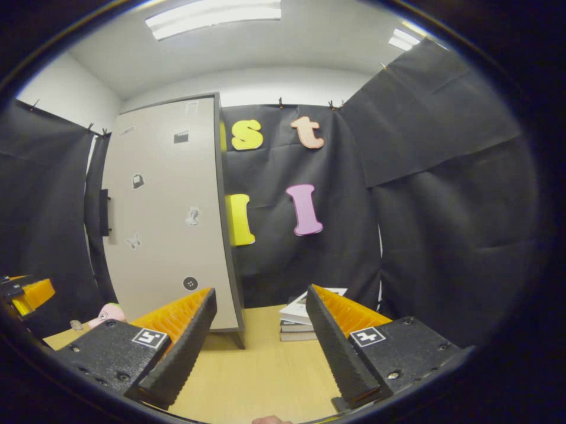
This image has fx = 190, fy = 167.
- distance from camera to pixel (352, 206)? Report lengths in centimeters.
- about 97.1 cm
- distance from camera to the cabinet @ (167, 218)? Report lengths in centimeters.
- about 39.7 cm
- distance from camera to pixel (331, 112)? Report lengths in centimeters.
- about 108.3 cm
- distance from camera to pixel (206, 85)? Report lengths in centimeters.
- about 108.4 cm
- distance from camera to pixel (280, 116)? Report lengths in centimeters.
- about 106.7 cm
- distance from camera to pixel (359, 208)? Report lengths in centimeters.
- about 97.0 cm
